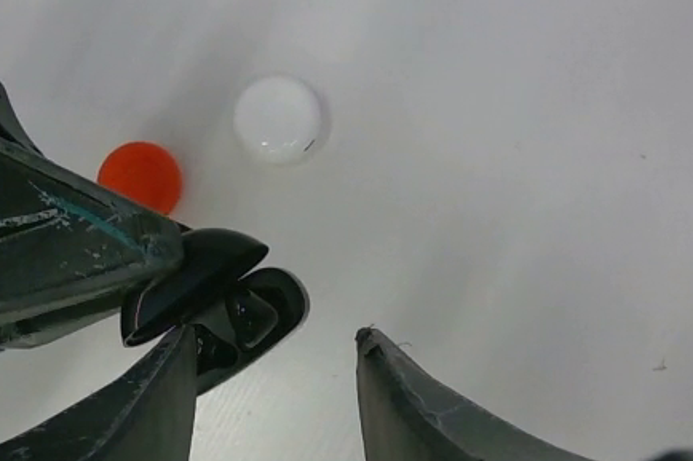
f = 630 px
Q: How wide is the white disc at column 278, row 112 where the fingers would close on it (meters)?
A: Probably around 0.049 meters.
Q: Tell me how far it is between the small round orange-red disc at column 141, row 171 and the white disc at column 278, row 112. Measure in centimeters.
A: I'd say 8.4 centimeters.
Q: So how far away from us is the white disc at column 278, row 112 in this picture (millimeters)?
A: Its depth is about 340 millimeters.
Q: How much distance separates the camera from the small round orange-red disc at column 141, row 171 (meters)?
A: Maybe 0.350 meters.
